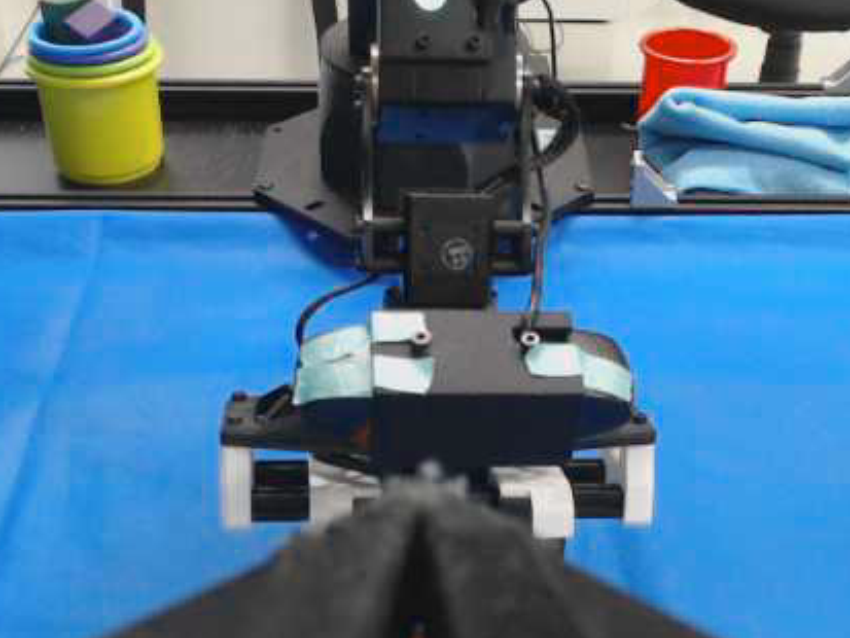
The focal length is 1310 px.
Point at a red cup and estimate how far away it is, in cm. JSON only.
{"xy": [688, 66], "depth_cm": 88.6}
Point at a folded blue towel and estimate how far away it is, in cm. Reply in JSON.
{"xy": [766, 136], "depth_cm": 82.6}
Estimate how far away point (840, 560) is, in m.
0.55
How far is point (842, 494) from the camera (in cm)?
58.7
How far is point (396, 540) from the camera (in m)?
0.10
